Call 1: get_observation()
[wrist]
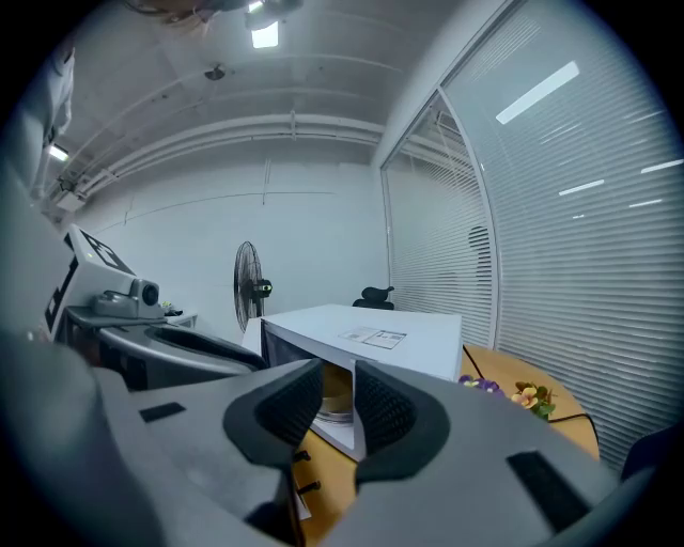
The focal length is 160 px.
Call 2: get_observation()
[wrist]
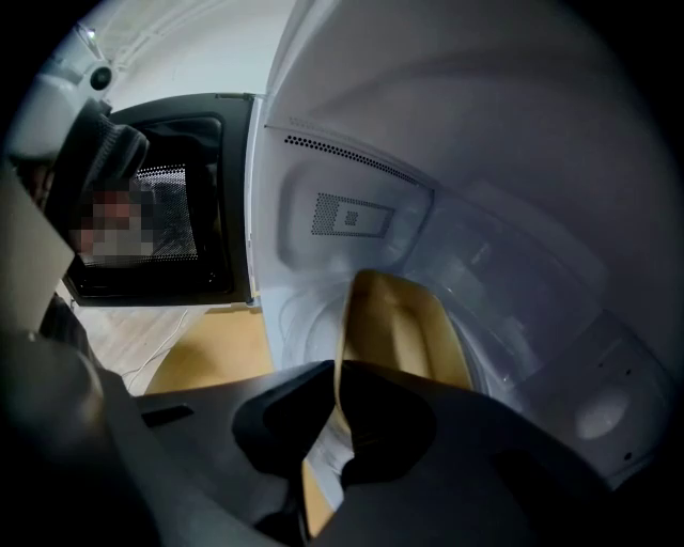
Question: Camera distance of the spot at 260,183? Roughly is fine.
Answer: 0.1m.

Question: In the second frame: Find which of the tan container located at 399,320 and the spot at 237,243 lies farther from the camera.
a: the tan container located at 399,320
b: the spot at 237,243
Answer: a

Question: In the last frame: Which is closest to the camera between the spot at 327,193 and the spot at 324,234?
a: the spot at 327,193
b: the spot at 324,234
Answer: a

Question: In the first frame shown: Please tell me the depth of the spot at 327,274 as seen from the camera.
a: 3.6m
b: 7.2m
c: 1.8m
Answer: c

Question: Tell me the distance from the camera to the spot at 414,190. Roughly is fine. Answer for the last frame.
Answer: 0.2m.

